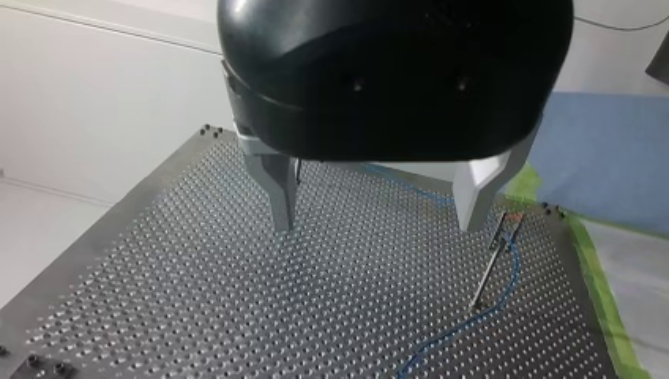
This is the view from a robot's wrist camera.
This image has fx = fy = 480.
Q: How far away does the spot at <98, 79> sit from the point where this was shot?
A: I'd estimate 1.598 meters.
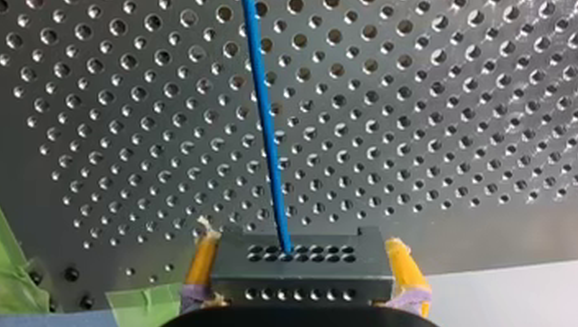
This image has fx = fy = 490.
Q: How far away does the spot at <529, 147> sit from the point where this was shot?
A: I'd estimate 0.326 meters.
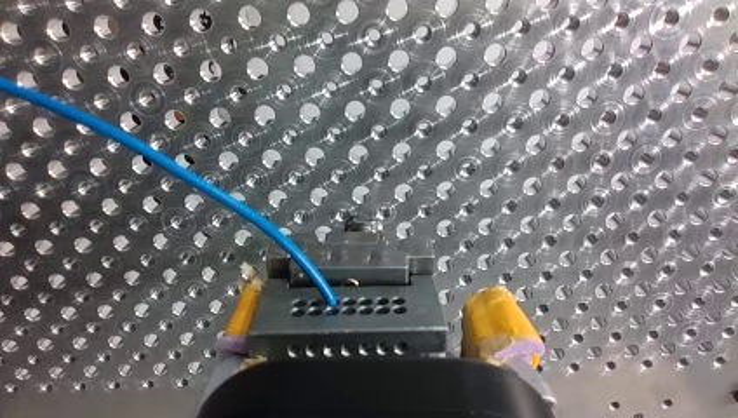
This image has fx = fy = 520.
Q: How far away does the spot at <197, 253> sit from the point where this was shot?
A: I'd estimate 0.261 meters.
